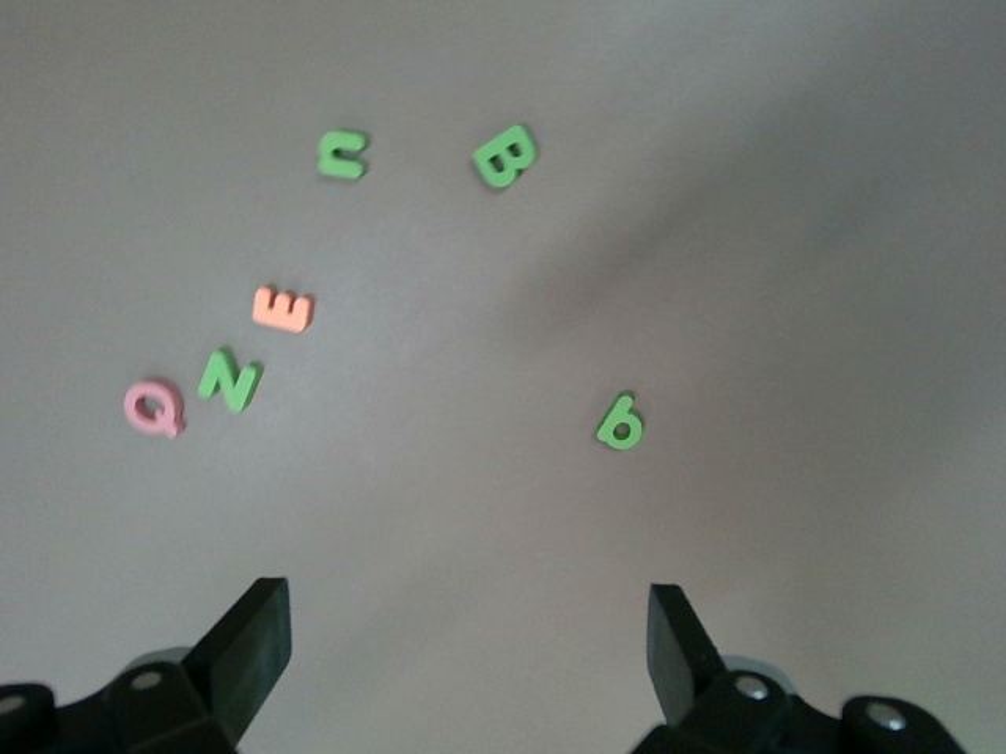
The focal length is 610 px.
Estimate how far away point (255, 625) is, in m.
0.130
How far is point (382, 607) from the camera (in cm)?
41.8
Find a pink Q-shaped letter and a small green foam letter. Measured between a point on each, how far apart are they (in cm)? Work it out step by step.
Pink Q-shaped letter: at (165, 420), depth ≈ 38.1 cm
Small green foam letter: at (620, 431), depth ≈ 37.8 cm
Gap in the image plane ≈ 28.5 cm
Depth gap = 38.1 - 37.8 = 0.3 cm
Straight-line distance = √(gap in the image plane² + depth gap²) = √(28.5² + 0.3²) = 28.5 cm
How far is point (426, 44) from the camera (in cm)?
32.5
